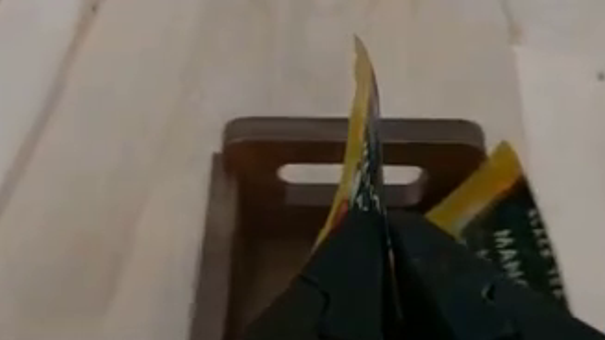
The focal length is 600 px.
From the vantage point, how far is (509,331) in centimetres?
6.1

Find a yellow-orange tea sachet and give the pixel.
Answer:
(359, 148)

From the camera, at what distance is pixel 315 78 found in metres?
0.247

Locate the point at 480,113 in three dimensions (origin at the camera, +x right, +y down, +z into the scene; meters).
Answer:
(0.072, -0.023, 0.238)

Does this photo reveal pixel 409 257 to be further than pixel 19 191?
No

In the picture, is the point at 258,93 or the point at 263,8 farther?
the point at 263,8

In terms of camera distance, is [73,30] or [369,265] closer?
[369,265]

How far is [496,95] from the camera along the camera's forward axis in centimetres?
24.3

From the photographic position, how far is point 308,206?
177mm

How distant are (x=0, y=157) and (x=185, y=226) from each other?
7.7 centimetres

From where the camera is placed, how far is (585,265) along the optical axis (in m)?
0.201

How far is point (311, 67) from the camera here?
250 millimetres

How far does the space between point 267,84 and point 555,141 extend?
117 mm

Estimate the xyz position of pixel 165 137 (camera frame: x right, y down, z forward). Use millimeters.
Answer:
(-52, -13, 229)

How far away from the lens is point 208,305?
0.144m

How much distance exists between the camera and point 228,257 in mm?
153

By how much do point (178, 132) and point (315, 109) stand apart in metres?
0.054

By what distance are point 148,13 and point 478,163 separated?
0.176 metres
